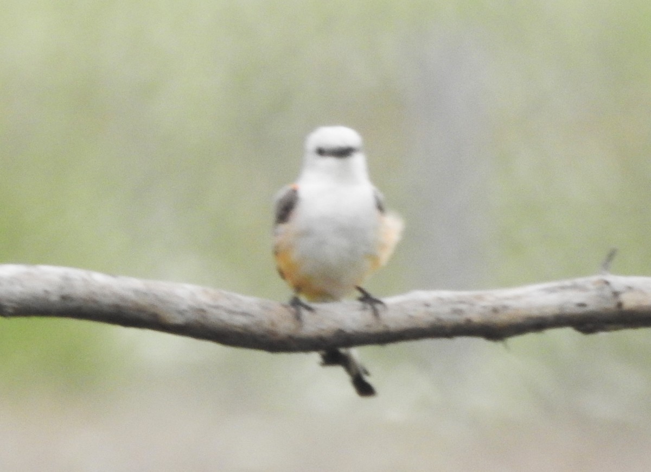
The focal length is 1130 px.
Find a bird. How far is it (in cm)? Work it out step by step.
Pixel: (334, 233)
Edge pixels: (328, 126), (361, 396)
Span in pixels = √((361 - 328)² + (396 - 126)²) = 272 px
Physical span ≈ 15.0 cm
Distance = focal length · physical span / span in pixels = 1130 · 15.0 / 272 = 62.3 cm
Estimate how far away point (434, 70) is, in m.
0.764
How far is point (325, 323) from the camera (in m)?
0.579
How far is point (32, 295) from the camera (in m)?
0.521
